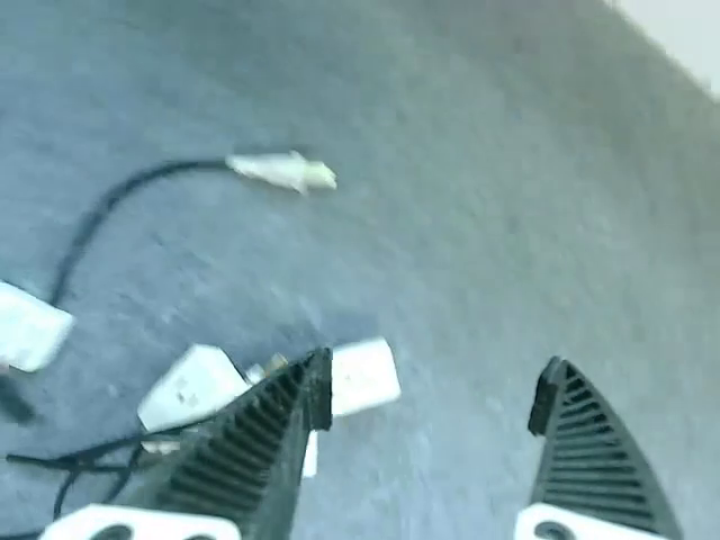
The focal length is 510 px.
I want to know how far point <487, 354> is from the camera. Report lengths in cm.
approximately 30.3 cm
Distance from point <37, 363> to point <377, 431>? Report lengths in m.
approximately 0.181 m
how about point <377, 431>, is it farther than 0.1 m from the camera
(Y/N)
Y
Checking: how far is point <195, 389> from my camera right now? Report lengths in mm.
approximately 247 mm
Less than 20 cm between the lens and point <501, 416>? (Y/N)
N
